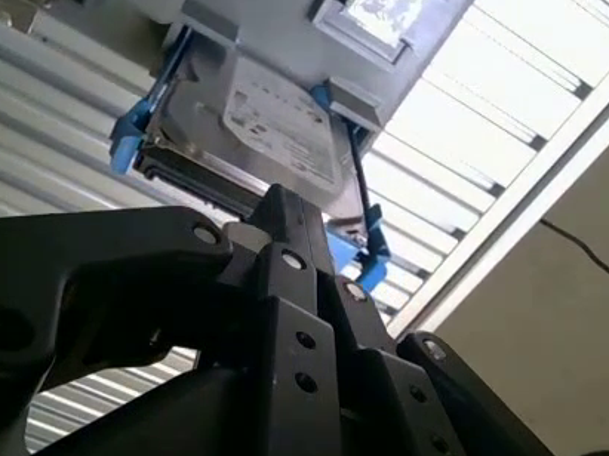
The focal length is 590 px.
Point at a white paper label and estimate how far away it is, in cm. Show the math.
Position in the image: (273, 114)
Opposite edges: (233, 93), (336, 153)
Span in the image = sqrt((336 - 233)**2 + (153 - 93)**2) = 119 px
Real span ~ 5.7 cm
Depth = focal length * real span / span in the image = 590 * 5.7 / 119 = 28.3 cm
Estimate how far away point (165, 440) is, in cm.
7.1
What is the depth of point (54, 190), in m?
0.395
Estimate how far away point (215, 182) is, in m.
0.221
